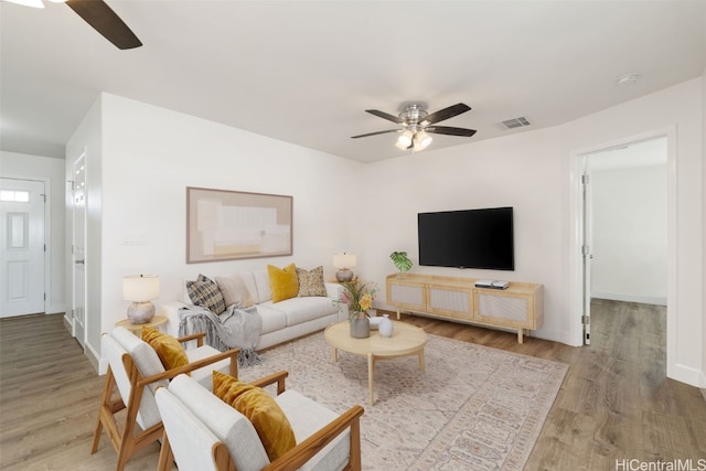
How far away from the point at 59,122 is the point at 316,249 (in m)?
3.67

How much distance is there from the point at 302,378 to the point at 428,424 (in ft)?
4.03

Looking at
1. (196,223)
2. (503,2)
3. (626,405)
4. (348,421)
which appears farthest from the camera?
(196,223)

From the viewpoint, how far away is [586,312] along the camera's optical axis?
152 inches

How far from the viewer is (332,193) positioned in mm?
5531

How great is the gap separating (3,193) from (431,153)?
694 cm

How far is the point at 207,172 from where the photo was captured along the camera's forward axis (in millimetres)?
3857

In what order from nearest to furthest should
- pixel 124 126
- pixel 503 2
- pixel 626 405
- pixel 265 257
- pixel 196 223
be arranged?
pixel 503 2
pixel 626 405
pixel 124 126
pixel 196 223
pixel 265 257

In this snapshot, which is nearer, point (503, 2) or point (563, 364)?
point (503, 2)

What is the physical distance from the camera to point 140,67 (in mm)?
2588

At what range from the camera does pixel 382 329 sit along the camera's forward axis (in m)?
2.97

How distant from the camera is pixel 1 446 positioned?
6.83 feet

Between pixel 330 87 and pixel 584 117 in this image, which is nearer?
pixel 330 87

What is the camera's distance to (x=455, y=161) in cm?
491

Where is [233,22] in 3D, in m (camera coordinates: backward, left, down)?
(-2.02, 0.77, -1.37)

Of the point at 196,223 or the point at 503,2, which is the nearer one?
the point at 503,2

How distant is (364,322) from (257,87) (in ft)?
7.93

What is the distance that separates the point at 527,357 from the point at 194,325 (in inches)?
137

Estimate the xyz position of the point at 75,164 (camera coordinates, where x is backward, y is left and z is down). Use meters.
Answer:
(-4.09, 3.62, -0.92)

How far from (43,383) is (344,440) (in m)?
3.23

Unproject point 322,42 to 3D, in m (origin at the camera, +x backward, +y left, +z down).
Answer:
(-2.21, 0.21, -1.36)

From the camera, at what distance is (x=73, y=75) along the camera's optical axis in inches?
106

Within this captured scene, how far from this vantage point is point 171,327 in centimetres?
309
